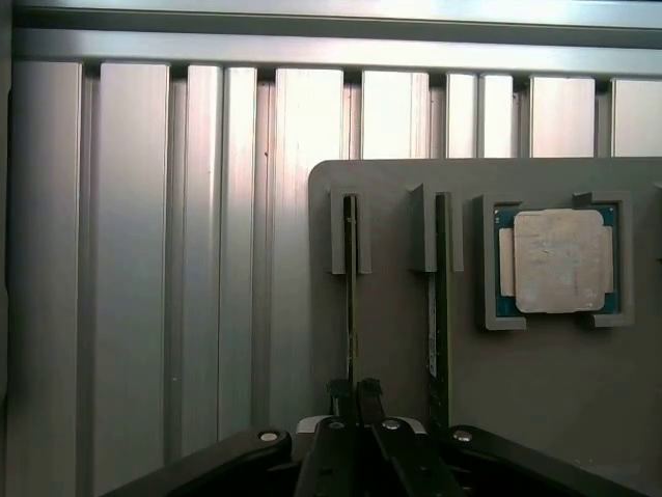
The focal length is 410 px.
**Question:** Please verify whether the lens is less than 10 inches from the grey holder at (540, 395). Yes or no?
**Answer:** yes

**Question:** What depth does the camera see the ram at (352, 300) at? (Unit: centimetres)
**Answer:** 16.7 centimetres

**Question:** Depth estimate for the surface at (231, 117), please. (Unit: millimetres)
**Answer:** 188 millimetres

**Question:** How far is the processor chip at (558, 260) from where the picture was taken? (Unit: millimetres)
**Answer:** 169 millimetres

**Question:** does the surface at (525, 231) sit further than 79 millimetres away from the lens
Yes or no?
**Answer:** yes

